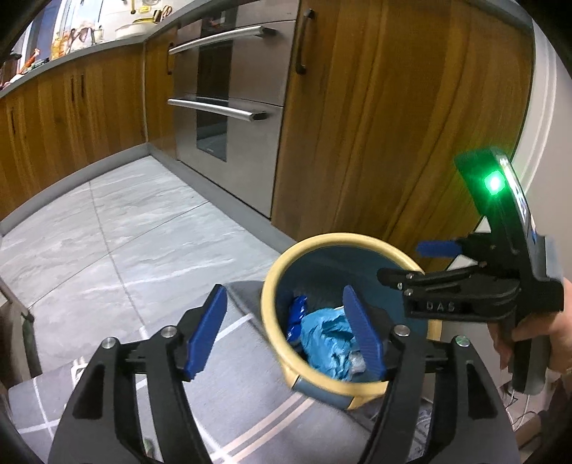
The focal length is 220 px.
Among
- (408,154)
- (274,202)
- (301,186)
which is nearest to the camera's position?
(408,154)

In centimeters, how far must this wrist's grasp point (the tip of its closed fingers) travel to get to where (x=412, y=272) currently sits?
11.6

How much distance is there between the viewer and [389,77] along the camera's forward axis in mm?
257

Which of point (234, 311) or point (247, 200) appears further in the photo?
point (247, 200)

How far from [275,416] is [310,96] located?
51.1 centimetres

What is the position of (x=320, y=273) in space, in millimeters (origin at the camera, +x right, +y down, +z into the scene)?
(68, 71, 390)

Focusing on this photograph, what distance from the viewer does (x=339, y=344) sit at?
0.320m

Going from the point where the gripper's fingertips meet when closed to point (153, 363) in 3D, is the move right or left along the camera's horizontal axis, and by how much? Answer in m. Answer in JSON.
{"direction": "left", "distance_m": 0.043}

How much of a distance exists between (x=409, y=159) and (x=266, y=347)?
14.05 inches

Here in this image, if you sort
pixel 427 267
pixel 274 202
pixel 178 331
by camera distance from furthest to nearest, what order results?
pixel 274 202, pixel 427 267, pixel 178 331

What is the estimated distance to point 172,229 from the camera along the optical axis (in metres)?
0.708

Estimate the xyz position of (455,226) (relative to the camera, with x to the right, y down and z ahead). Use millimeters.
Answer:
(300, -15, 296)

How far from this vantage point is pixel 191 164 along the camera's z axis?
81.3cm

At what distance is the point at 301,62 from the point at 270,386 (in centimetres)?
52.7

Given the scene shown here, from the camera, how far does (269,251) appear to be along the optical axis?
697 mm

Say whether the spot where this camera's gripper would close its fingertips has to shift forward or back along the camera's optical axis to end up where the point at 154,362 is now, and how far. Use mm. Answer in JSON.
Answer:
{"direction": "back", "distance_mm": 75}

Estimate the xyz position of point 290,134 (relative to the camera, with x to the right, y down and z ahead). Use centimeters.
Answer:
(1.6, -22.0, 44.6)

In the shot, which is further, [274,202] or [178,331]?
[274,202]

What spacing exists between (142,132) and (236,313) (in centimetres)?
133.0

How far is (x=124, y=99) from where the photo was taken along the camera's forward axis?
81.4 cm

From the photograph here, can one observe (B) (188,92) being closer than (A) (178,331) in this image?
No

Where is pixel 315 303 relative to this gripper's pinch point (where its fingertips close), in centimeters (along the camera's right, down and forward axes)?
(6.7, 10.9, 31.0)

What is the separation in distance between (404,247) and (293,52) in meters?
0.454

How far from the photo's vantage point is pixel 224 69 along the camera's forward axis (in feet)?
1.529

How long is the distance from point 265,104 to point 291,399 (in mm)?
550

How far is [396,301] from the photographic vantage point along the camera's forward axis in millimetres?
349

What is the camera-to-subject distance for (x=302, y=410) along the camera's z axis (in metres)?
0.185
